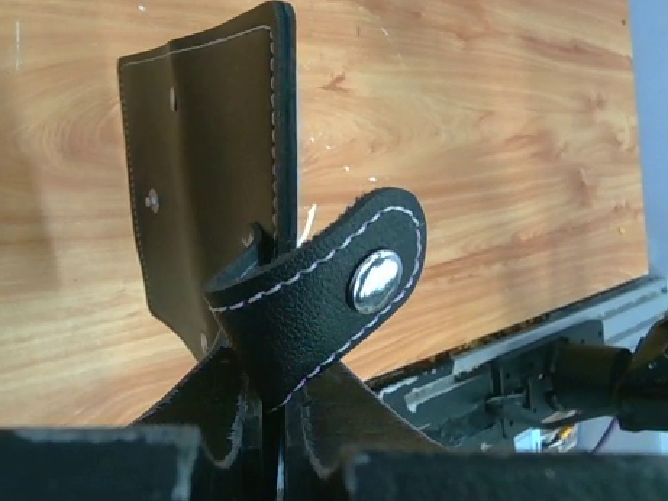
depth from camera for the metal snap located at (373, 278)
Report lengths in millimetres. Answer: 87 mm
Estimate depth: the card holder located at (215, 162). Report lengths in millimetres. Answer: 131 mm
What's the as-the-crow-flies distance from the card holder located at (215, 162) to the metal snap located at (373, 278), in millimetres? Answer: 58 mm
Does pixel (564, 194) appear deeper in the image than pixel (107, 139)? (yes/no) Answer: yes
